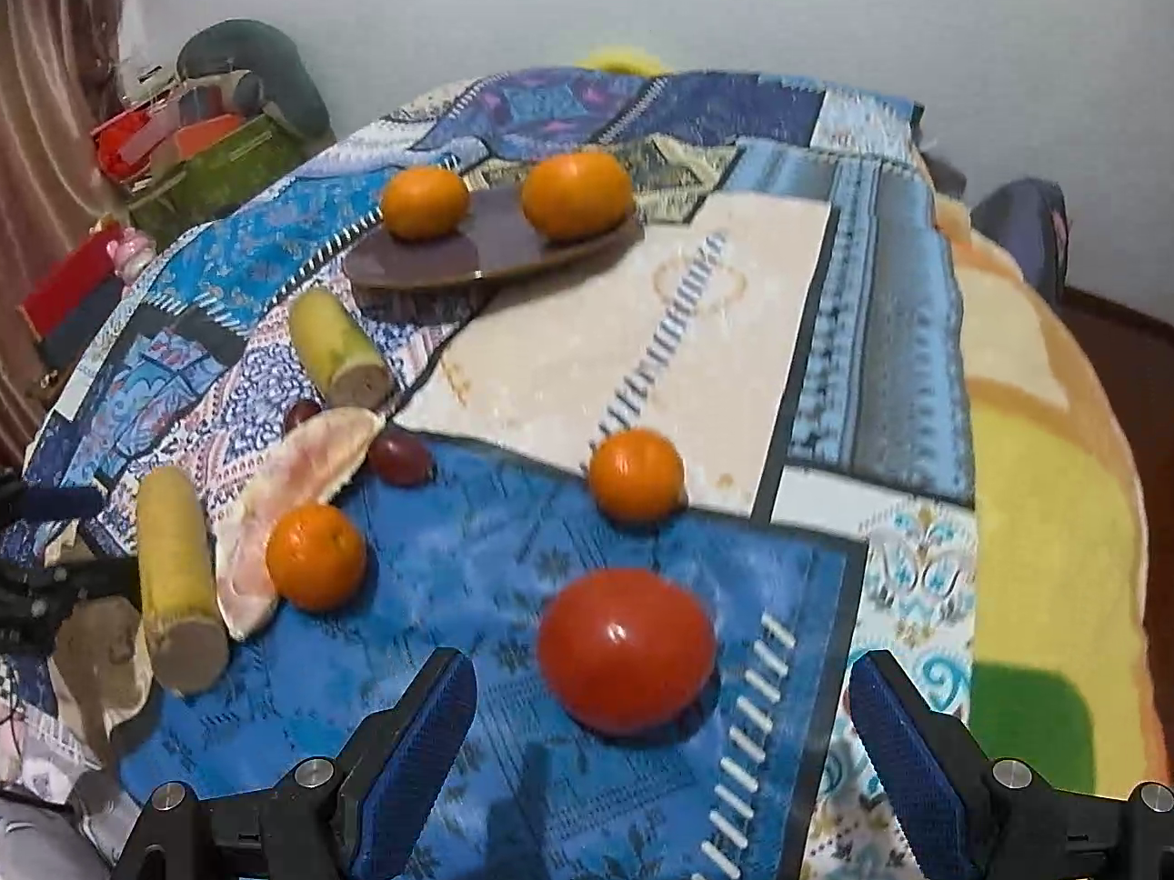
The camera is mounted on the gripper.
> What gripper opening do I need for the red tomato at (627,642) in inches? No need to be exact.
2 inches
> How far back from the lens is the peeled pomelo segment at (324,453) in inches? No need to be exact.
8 inches
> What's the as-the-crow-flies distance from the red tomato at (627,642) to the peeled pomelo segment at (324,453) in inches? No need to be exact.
6 inches
